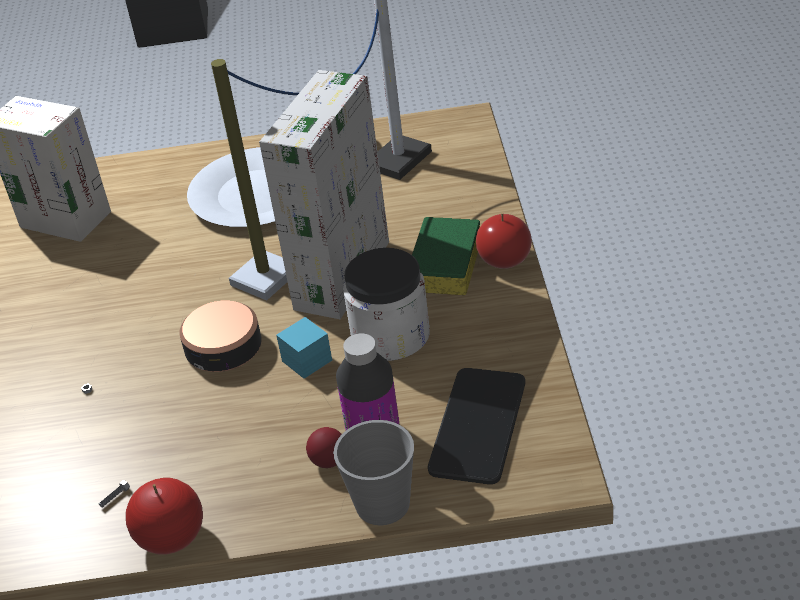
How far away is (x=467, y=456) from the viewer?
120.8cm

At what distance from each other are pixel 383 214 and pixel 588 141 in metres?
1.524

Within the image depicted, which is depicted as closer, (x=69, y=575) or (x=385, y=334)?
(x=69, y=575)

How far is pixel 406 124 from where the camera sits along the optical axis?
1.681 metres

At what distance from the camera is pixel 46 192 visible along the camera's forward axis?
4.975 feet

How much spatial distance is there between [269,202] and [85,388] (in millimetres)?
357

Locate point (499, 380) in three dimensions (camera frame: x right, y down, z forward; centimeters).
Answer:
(10.2, 8.2, 128.2)

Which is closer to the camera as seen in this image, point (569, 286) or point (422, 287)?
point (422, 287)

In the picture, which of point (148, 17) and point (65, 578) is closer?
point (65, 578)

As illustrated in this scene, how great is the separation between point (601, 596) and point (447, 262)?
78.1 cm

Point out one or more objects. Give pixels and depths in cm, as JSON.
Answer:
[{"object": "bolt", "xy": [117, 491], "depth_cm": 122.0}, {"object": "box", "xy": [325, 188], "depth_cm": 129.3}]

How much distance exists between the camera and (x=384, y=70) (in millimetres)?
1523

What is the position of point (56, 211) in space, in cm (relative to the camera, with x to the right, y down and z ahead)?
(-42.0, -10.8, 153.2)

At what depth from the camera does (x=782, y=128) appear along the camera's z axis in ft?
9.349

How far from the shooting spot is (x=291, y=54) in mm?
3333

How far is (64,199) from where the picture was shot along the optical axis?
59.44 inches

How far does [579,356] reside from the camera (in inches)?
92.50

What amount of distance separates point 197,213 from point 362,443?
497 millimetres
